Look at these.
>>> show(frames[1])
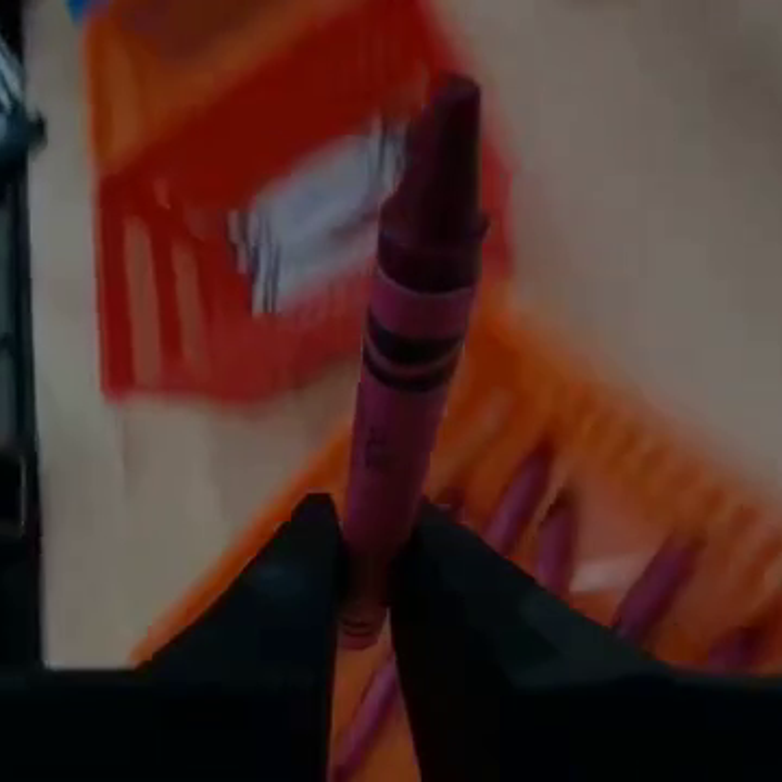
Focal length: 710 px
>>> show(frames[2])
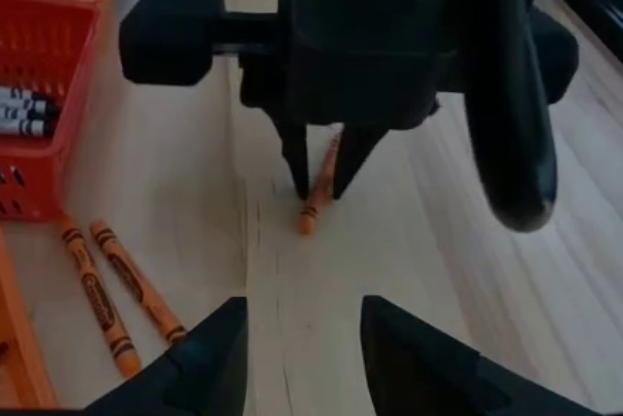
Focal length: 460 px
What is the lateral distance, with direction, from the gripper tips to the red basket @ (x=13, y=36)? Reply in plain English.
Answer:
Roughly 14.3 cm left.
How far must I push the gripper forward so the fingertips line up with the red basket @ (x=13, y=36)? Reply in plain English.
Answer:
I'd say 17.3 cm.
